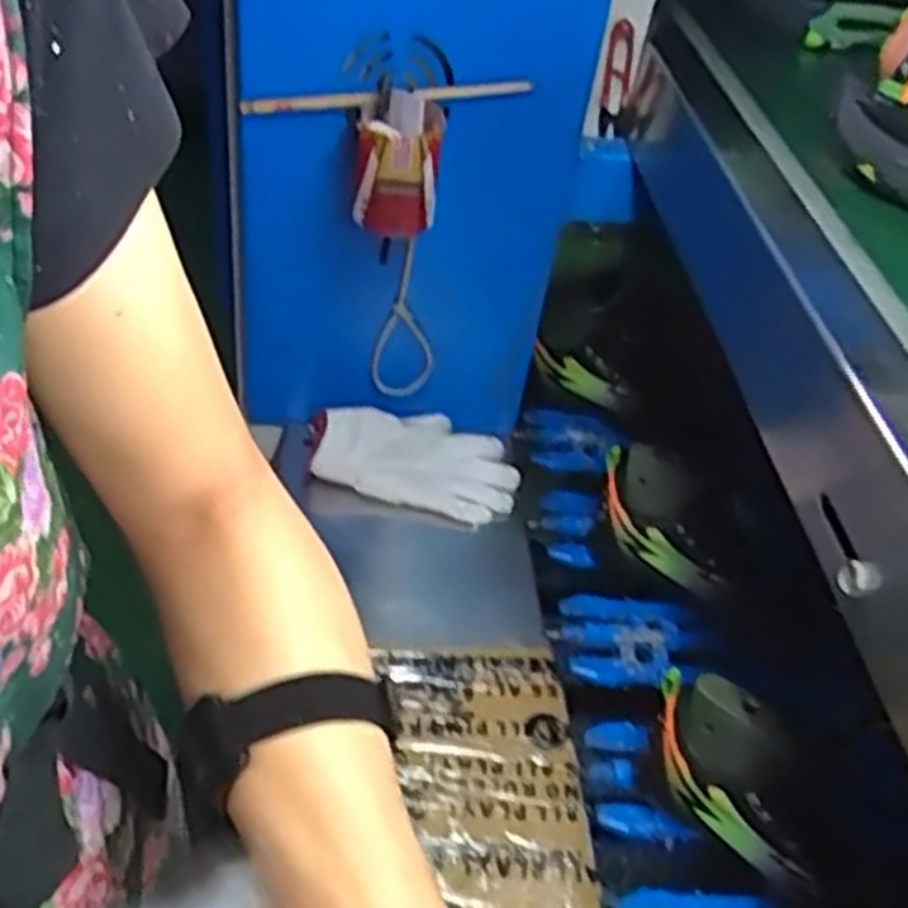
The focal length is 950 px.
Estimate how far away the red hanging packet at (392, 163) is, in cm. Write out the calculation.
Edges: (403, 90), (386, 239)
True size ≈ 11.8 cm
Size in the image = √((403 - 386)² + (239 - 90)²) = 150 px
Distance = focal length · true size / size in the image = 950 · 11.8 / 150 = 74.7 cm
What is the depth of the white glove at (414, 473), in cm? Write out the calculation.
Edges: (316, 433), (518, 486)
True size ≈ 20.3 cm
Size in the image = √((518 - 316)² + (486 - 433)²) = 209 px
Distance = focal length · true size / size in the image = 950 · 20.3 / 209 = 92.3 cm
